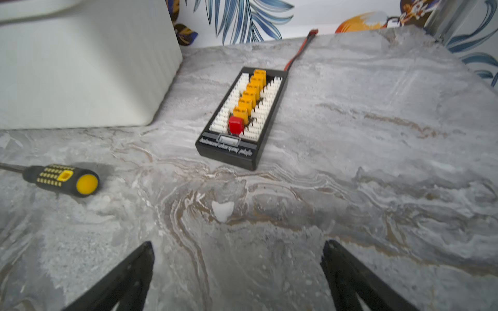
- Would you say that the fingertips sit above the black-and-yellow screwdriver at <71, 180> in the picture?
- no
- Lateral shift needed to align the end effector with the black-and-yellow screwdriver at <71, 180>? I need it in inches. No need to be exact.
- 6 inches left
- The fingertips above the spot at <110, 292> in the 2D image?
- yes
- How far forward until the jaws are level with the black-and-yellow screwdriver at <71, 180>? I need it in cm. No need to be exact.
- 7 centimeters
